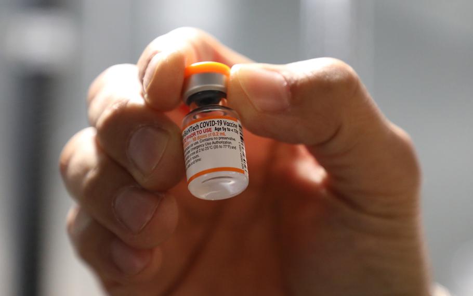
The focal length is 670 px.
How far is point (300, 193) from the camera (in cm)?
23.4
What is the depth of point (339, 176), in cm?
21.8
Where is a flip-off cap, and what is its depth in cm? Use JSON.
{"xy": [205, 78], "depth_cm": 17.9}
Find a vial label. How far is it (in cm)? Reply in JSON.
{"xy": [213, 146], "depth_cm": 17.2}
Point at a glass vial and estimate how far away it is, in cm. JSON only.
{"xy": [212, 135], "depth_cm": 17.3}
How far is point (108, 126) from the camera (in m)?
0.197
